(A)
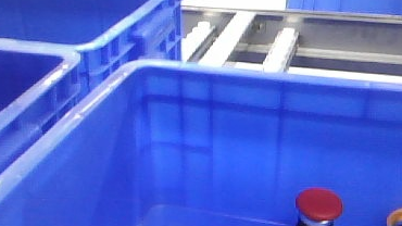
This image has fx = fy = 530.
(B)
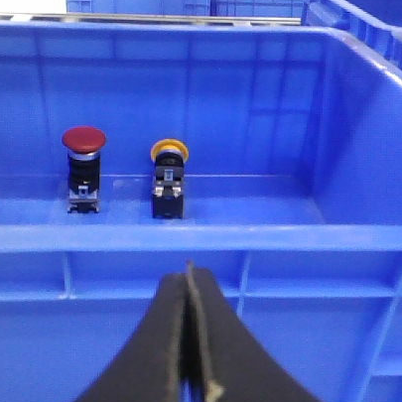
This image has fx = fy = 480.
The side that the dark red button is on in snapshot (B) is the left.
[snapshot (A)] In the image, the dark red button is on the right.
